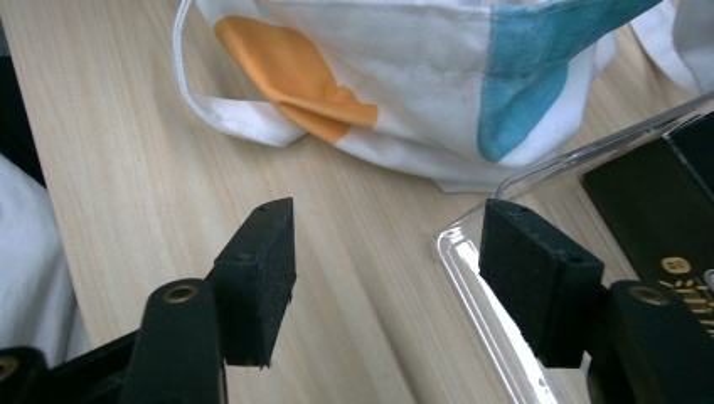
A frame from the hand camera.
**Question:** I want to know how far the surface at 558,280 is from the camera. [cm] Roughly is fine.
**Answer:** Roughly 7 cm.

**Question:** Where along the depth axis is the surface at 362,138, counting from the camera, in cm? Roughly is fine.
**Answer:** Roughly 18 cm.

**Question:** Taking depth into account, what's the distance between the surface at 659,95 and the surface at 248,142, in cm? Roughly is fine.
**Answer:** Roughly 26 cm.

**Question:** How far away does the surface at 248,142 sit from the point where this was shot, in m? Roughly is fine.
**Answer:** Roughly 0.20 m.

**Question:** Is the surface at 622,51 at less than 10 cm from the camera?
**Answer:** No.

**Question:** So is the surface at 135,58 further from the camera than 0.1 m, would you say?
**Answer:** Yes.

